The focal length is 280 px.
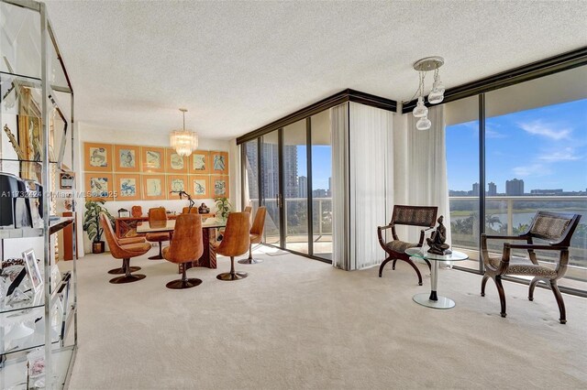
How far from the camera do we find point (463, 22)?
245 centimetres

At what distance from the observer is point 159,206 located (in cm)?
666

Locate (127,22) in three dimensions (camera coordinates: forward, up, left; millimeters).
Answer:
(2408, 1489, 1434)

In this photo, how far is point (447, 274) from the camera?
4008mm

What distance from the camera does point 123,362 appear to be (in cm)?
203

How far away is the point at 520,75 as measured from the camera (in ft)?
11.1

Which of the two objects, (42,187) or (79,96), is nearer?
(42,187)

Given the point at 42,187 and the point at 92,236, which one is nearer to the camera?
the point at 42,187

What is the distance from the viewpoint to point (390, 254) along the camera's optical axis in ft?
12.5

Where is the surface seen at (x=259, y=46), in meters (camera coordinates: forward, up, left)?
(2.82, 1.50, 0.35)

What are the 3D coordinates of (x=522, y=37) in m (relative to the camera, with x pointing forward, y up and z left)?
(2.71, 1.53, -2.22)

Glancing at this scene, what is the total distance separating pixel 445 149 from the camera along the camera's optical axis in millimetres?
4184

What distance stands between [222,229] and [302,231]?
6.06 ft

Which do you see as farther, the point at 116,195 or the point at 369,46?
the point at 116,195

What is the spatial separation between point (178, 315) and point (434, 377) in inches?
89.6

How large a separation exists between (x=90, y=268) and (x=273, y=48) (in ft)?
14.7

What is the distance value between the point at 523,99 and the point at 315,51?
9.71 ft

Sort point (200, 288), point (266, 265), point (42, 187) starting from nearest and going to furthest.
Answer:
1. point (42, 187)
2. point (200, 288)
3. point (266, 265)

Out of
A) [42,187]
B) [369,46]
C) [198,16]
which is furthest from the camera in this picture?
[369,46]

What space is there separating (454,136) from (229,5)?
3780 mm

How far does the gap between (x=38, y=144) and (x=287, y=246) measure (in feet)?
15.2

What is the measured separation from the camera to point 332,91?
4.16 m

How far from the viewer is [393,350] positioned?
2121 mm
